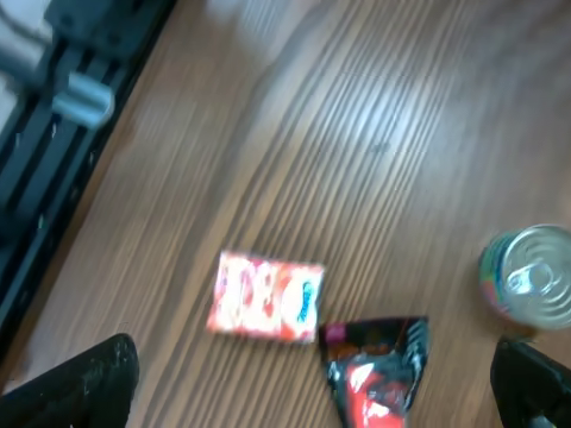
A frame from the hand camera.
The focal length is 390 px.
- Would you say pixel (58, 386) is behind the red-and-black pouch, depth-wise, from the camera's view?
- No.
